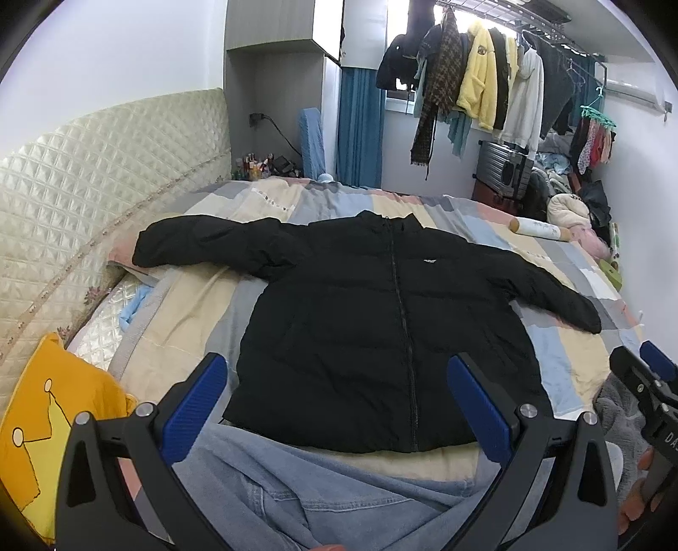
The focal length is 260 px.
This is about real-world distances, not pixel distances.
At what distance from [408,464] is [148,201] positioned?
3.289 feet

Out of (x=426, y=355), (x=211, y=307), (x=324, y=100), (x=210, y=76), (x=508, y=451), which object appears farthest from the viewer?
(x=324, y=100)

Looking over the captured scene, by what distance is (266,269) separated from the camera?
0.599 metres

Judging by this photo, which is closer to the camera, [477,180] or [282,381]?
[282,381]

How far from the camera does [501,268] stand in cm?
59.5

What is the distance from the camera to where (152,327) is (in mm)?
450

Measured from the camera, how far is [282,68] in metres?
1.173

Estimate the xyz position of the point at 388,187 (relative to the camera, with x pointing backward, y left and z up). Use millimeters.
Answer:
(-2455, -516, 904)

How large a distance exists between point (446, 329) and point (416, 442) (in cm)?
23.4

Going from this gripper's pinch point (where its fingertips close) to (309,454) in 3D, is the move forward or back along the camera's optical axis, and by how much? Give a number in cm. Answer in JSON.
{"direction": "forward", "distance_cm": 14.0}

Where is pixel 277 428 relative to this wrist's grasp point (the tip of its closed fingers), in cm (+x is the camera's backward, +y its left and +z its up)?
(-17.6, 8.1, -17.0)

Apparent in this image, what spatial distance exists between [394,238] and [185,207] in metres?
0.690

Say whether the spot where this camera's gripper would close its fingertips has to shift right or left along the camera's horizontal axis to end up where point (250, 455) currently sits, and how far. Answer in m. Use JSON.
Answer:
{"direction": "left", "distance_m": 0.098}

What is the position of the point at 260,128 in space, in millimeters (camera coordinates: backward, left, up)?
(-1425, 492, 966)

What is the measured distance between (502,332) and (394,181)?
2224 mm

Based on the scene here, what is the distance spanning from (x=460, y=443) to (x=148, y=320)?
0.633m

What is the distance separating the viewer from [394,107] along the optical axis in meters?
1.922

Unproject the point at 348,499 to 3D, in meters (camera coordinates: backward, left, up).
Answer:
(-0.229, -0.014, -0.266)

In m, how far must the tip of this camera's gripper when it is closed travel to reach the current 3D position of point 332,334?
0.320

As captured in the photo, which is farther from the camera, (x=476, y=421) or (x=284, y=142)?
(x=284, y=142)

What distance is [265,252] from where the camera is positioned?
0.598m

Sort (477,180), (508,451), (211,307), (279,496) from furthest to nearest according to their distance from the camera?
(477,180)
(211,307)
(279,496)
(508,451)

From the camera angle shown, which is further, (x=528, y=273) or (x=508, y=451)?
(x=528, y=273)

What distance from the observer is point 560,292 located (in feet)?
1.712

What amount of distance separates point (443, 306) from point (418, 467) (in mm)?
336

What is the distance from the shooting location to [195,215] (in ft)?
2.057

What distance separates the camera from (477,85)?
97.1cm
